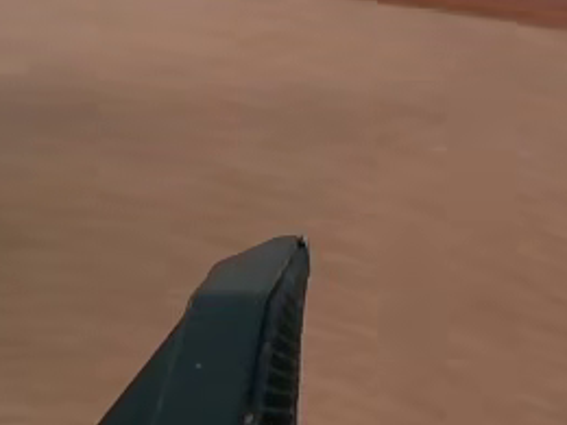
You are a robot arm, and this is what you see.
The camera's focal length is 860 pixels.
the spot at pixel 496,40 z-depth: 28.4 centimeters
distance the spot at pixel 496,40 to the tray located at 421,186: 7.4 centimeters
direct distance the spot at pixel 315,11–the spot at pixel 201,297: 24.1 centimeters
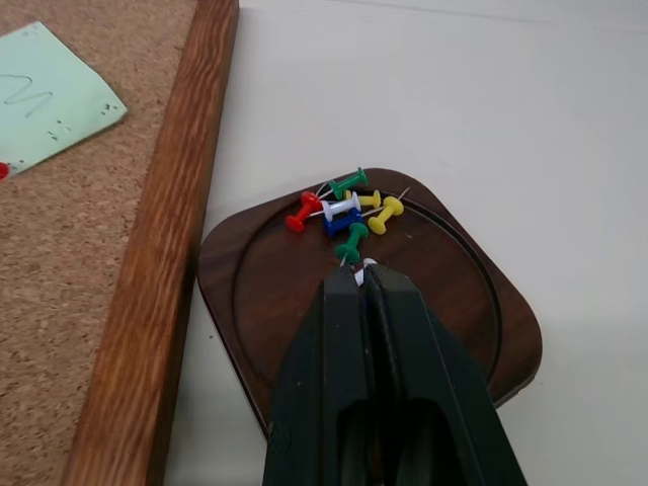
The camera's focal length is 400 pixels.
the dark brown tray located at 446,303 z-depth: 12.5 centimeters
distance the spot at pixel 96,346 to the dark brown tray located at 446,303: 10.2 centimeters
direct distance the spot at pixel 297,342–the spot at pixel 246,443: 4.7 centimeters
